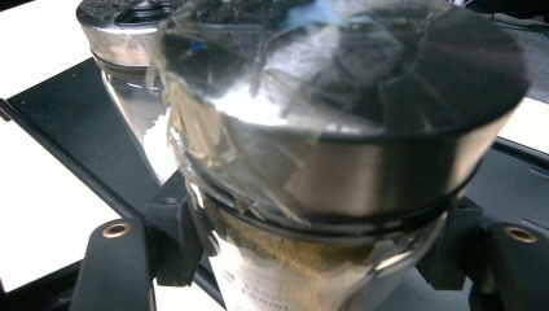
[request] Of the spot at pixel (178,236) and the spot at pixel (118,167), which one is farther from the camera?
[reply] The spot at pixel (118,167)
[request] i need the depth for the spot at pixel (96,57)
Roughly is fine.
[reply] Approximately 15 centimeters
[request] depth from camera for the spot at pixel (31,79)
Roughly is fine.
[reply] Approximately 32 centimeters
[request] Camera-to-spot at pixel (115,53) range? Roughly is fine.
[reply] Approximately 14 centimeters
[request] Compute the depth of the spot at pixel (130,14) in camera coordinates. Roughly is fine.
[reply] Approximately 14 centimeters
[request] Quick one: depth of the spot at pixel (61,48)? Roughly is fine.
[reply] Approximately 36 centimeters
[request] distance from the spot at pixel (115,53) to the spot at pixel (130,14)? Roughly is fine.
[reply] Approximately 2 centimeters
